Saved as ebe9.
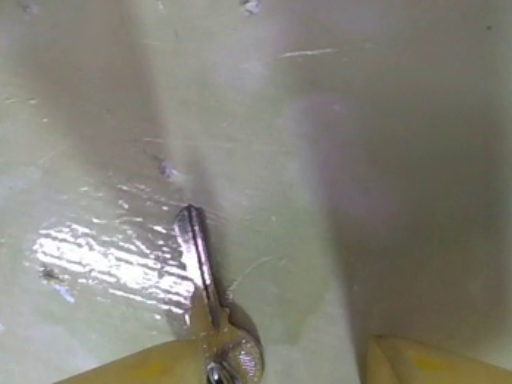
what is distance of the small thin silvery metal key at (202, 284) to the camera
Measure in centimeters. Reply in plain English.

The small thin silvery metal key at (202, 284) has a depth from the camera of 10.2 centimeters.

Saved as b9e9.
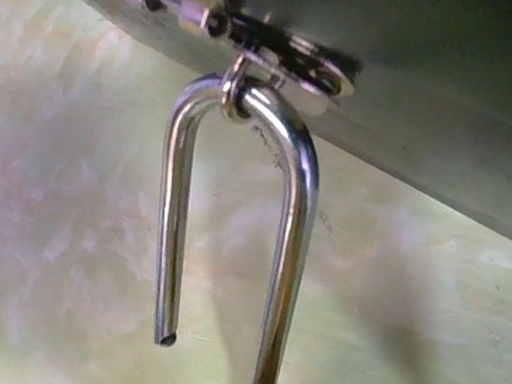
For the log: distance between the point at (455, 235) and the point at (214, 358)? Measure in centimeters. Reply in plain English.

The distance of the point at (455, 235) from the point at (214, 358) is about 6.0 centimeters.

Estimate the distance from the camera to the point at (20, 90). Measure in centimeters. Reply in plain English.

Seen from the camera, the point at (20, 90) lies at a depth of 20.9 centimeters.

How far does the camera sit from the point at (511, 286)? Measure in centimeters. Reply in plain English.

The range from the camera to the point at (511, 286) is 9.6 centimeters.

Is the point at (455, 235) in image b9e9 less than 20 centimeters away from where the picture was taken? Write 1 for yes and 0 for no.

1

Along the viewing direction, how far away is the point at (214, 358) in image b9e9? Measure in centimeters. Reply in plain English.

In camera coordinates, the point at (214, 358) in image b9e9 has a depth of 12.5 centimeters.

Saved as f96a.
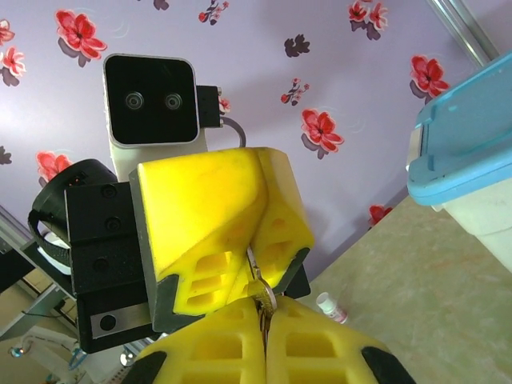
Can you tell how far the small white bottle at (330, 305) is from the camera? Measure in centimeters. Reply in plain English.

The small white bottle at (330, 305) is at a depth of 49.7 centimeters.

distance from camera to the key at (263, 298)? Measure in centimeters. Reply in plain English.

The depth at the key at (263, 298) is 8.7 centimeters.

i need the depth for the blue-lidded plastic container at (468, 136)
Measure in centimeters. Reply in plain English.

The camera sees the blue-lidded plastic container at (468, 136) at a depth of 29.8 centimeters.

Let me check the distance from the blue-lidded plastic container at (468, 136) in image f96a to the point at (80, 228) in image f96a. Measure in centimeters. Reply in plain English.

In the real scene, the blue-lidded plastic container at (468, 136) in image f96a and the point at (80, 228) in image f96a are separated by 33.2 centimeters, point to point.

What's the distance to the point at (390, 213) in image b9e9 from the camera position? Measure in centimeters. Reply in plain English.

The estimated depth of the point at (390, 213) in image b9e9 from the camera is 11.3 centimeters.

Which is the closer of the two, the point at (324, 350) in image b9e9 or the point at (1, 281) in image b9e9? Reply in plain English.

Of the point at (1, 281) in image b9e9 and the point at (324, 350) in image b9e9, the one nearer the lens is the point at (324, 350) in image b9e9.

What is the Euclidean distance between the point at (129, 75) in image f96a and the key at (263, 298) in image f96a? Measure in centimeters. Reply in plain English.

The distance separating the point at (129, 75) in image f96a and the key at (263, 298) in image f96a is roughly 11.8 centimeters.

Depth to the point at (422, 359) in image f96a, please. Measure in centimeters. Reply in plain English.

The point at (422, 359) in image f96a is at a depth of 35.7 centimeters.

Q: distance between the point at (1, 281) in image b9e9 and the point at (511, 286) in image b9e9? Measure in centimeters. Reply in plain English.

The vector from the point at (1, 281) in image b9e9 to the point at (511, 286) in image b9e9 has a length of 15.5 centimeters.

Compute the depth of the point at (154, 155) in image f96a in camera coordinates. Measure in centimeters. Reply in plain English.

The point at (154, 155) in image f96a is at a depth of 15.3 centimeters.

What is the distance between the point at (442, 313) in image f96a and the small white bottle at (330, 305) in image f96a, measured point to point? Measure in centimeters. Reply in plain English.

In the real scene, the point at (442, 313) in image f96a and the small white bottle at (330, 305) in image f96a are separated by 16.4 centimeters, point to point.

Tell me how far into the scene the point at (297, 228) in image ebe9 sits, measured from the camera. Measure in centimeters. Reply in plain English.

The point at (297, 228) in image ebe9 is at a depth of 9.5 centimeters.

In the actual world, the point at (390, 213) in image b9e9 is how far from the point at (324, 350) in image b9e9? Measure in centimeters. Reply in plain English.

The distance of the point at (390, 213) in image b9e9 from the point at (324, 350) in image b9e9 is about 3.1 centimeters.

